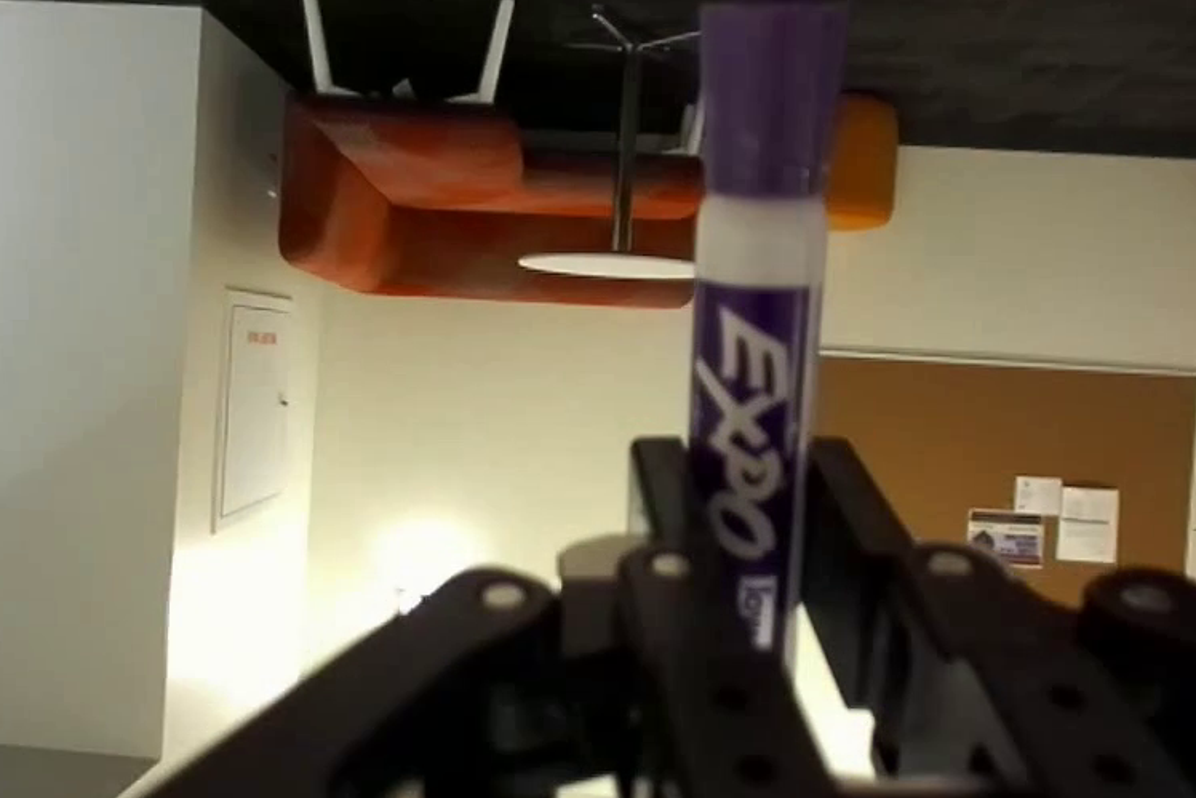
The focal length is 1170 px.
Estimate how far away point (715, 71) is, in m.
0.14
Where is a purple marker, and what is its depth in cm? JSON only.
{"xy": [774, 34], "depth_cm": 13.5}
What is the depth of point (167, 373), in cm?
342.4
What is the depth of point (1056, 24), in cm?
320.8
